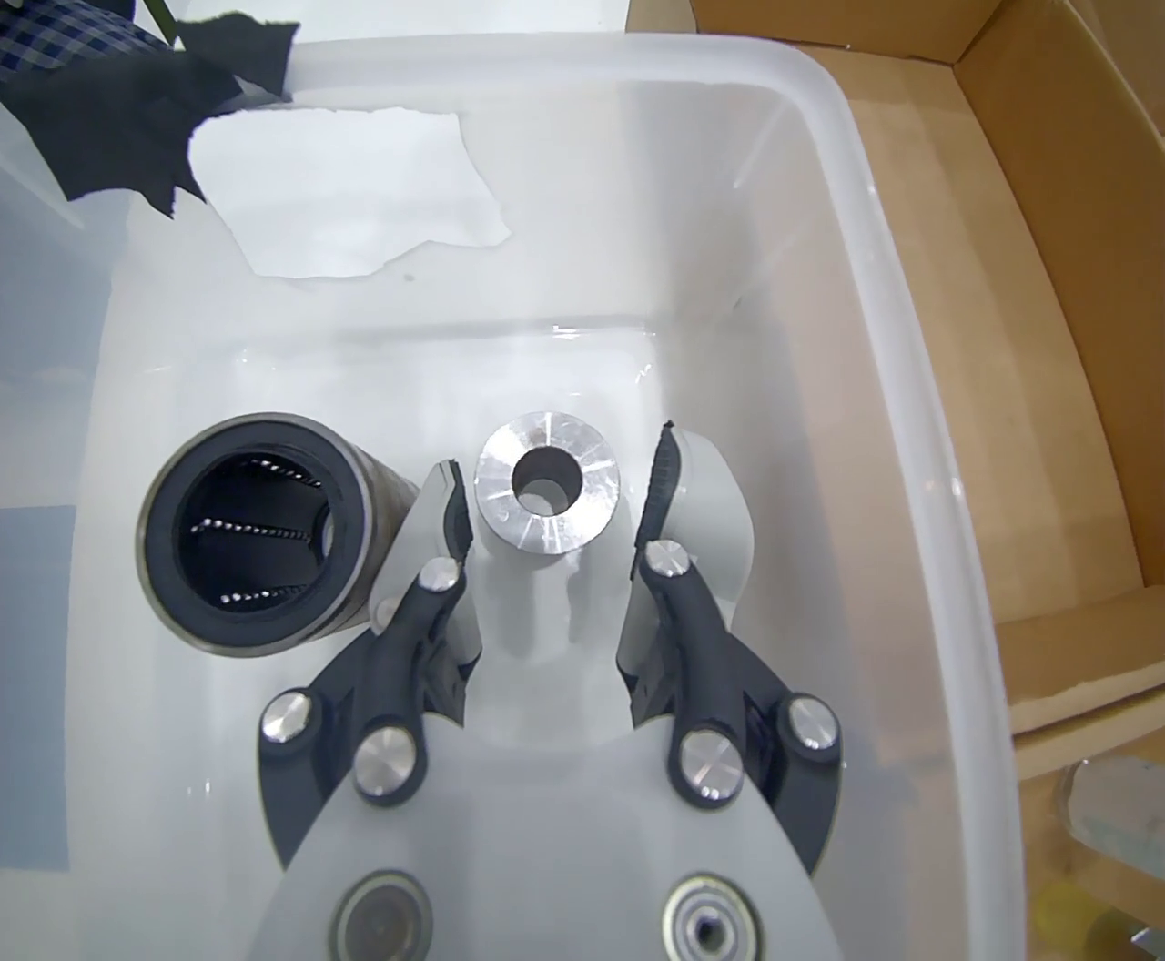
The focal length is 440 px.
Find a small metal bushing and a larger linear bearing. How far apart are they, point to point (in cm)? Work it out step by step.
Small metal bushing: at (548, 530), depth ~ 11.2 cm
Larger linear bearing: at (257, 547), depth ~ 11.3 cm
Offset in the image plane ~ 7.6 cm
Depth offset = 11.3 - 11.2 = 0.1 cm
Total distance = sqrt(offset in the image plane**2 + depth offset**2) = sqrt(7.6**2 + 0.1**2) = 7.6 cm
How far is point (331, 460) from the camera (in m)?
0.094
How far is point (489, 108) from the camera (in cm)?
9.3
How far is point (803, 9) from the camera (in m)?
0.201
